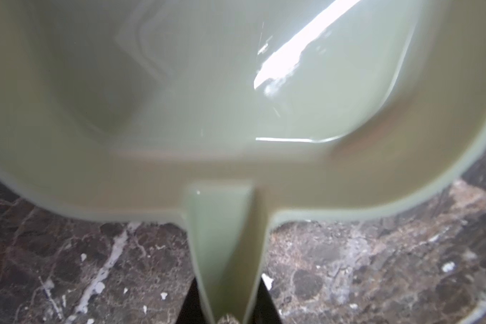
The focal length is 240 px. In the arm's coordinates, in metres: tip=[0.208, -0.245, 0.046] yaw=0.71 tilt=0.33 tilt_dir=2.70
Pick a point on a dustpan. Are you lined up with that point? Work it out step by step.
Dustpan: pixel (226, 72)
Spot straight below the gripper: (225, 289)
Offset right in the image ≈ -0.004 m
Offset up in the image ≈ 0.080 m
Image right, in the arm's axes = (cos(yaw), sin(yaw)) = (cos(0.71), sin(0.71)) = (0.758, 0.652)
Image up, in the arm's axes = (-sin(yaw), cos(yaw)) = (-0.652, 0.758)
Move = offset right * image right + offset up * image up = -0.004 * (0.758, 0.652) + 0.080 * (-0.652, 0.758) = (-0.055, 0.058) m
Goal = tip + move = (0.208, -0.245) + (-0.055, 0.058) = (0.153, -0.187) m
Length of the move = sqrt((-0.055)^2 + 0.058^2) = 0.080 m
Lined up (within 0.02 m)? 0.080 >= 0.02, so no
